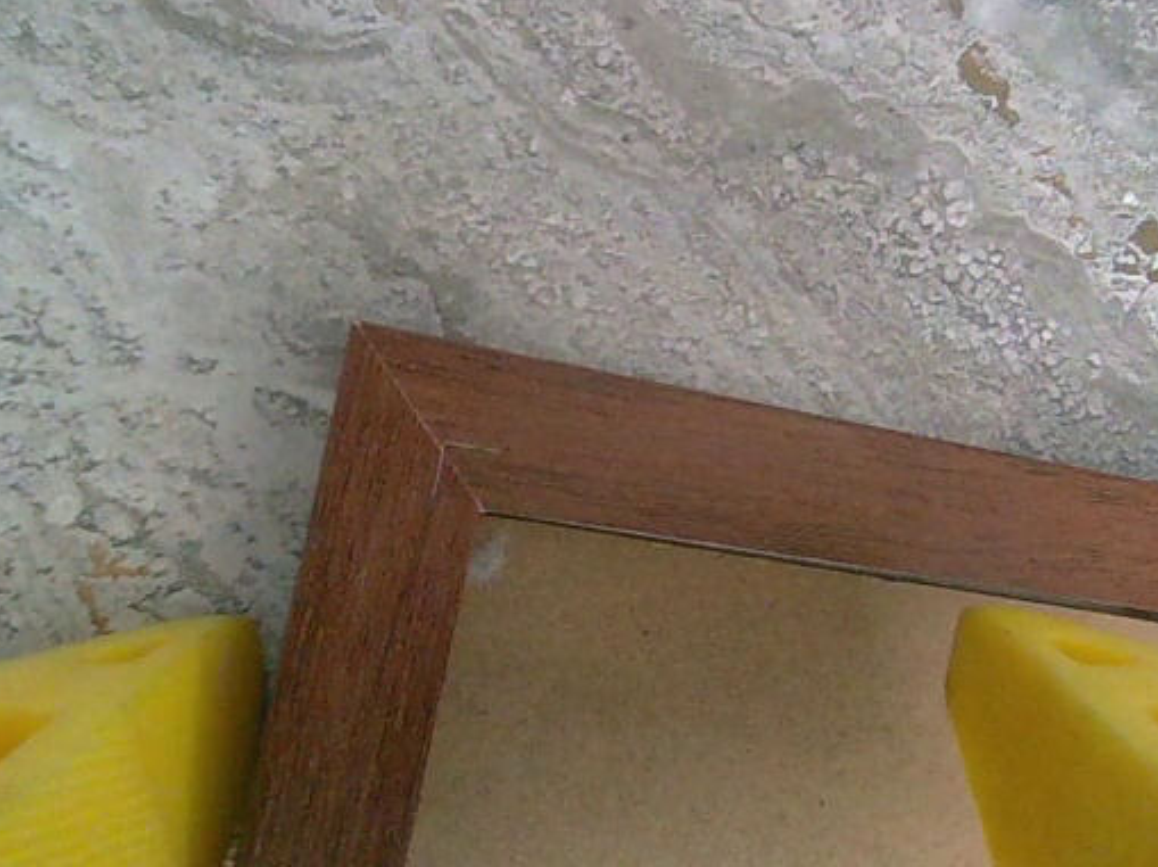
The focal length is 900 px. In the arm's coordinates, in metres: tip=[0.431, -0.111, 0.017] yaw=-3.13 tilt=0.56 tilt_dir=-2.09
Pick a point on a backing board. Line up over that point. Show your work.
Backing board: at (722, 708)
Where the gripper would land: (606, 658)
Gap right in the image ≈ 0.013 m
Gap up in the image ≈ -0.006 m
Image right, in the arm's axes = (cos(yaw), sin(yaw)) = (cos(-3.13), sin(-3.13)) = (-1.000, -0.012)
Image up, in the arm's axes = (-sin(yaw), cos(yaw)) = (0.012, -1.000)
Move = gap right × image right + gap up × image up = 0.013 × (-1.000, -0.012) + (-0.006) × (0.012, -1.000) = (-0.013, 0.006) m
New position = tip + move = (0.431, -0.111) + (-0.013, 0.006) = (0.418, -0.105) m
Distance to move = √((-0.013)² + 0.006²) = 0.014 m
Lined up to begin with (within 0.02 m)? 0.014 < 0.02, so yes
